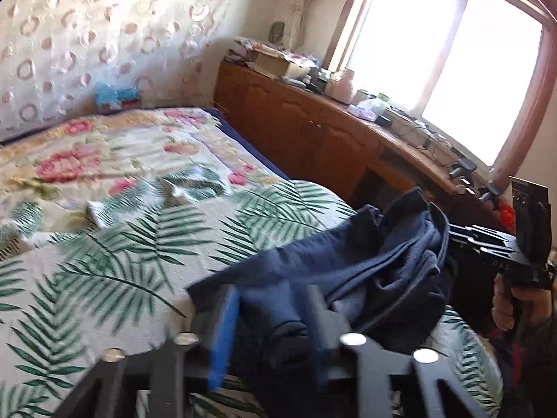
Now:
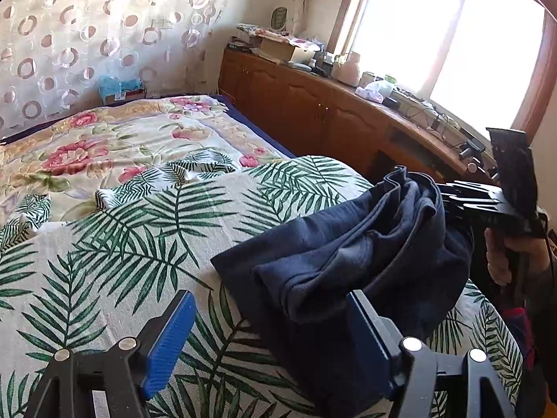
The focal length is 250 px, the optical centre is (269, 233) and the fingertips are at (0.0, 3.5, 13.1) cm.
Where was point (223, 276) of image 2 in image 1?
[196, 305]
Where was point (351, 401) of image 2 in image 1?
out of view
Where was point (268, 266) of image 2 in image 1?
[241, 295]
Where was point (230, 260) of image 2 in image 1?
[202, 290]
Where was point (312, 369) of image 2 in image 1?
[275, 396]
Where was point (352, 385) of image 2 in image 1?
[315, 412]
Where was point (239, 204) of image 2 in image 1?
[217, 232]
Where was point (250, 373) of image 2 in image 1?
[217, 396]
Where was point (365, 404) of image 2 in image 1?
out of view
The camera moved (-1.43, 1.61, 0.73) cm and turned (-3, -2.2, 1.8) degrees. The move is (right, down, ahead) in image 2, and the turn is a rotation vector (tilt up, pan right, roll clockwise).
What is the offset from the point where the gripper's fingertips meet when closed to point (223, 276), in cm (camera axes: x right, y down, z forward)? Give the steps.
In image 1: (196, 305)
Lens distortion: too large to triangulate
Depth by eye: about 17.9 cm
Right of the camera: about -3.4 cm
Down from the camera: about 3.2 cm
From the fingertips = (right, down, depth) - fingertips = (-3.4, 3.2, 17.9) - (0.0, 3.5, 13.1) = (-3.4, -0.3, 4.8) cm
Between the fingers? no
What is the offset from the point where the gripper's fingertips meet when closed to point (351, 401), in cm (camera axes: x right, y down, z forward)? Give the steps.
In image 1: out of view, so can't triangulate
Depth by eye: about 12.8 cm
Right of the camera: about 5.3 cm
Down from the camera: about 10.9 cm
From the fingertips = (right, down, depth) - fingertips = (5.3, 10.9, 12.8) - (0.0, 3.5, 13.1) = (5.3, 7.4, -0.3) cm
Between the fingers? no
